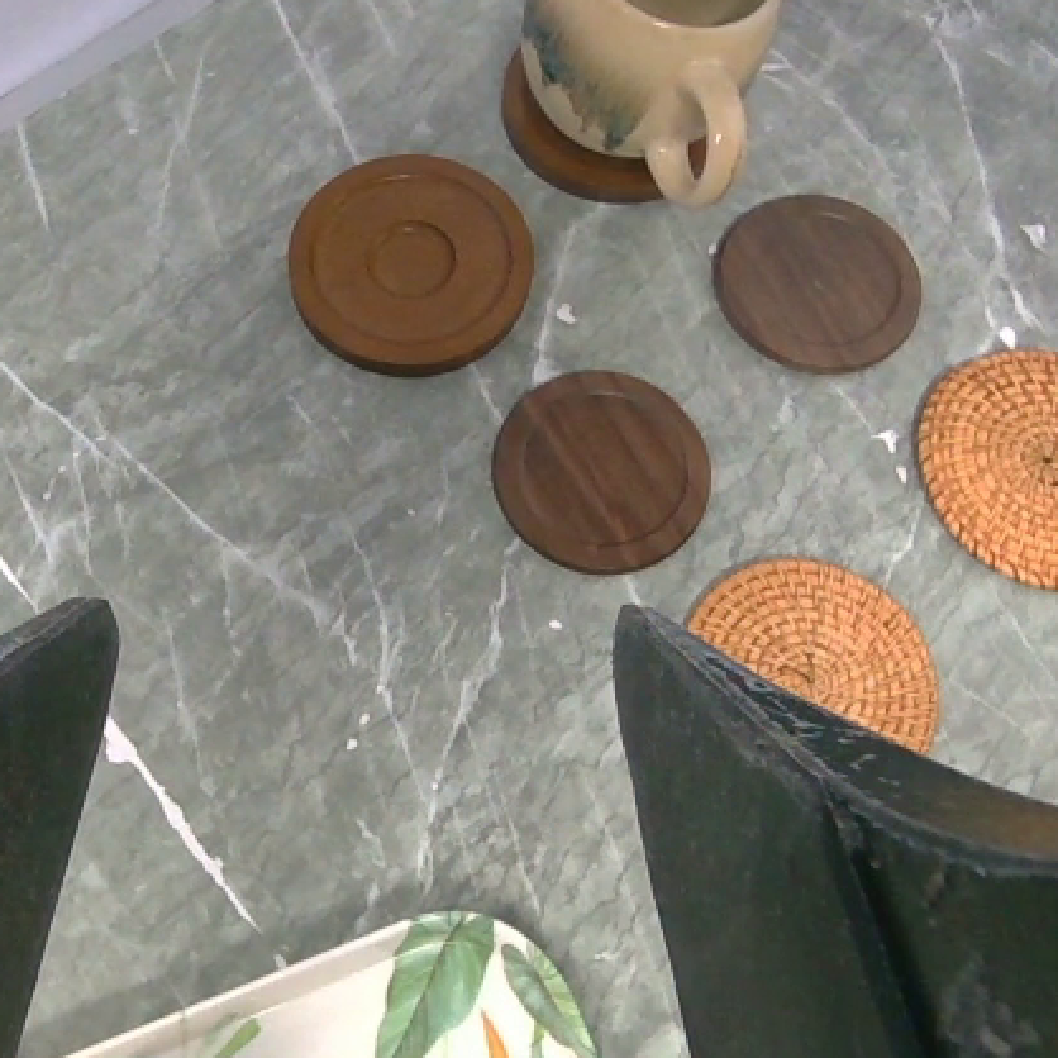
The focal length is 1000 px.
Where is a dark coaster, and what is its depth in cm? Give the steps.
Location: (408, 264)
Edge pixels: (289, 265), (535, 265)
Span in the image = 535 − 289 = 246 px
Real span ≈ 10.9 cm
Depth = focal length × real span ÷ span in the image = 1000 × 10.9 ÷ 246 = 44.3 cm
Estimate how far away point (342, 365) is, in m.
0.44
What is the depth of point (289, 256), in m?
0.44
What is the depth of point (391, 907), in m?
0.36
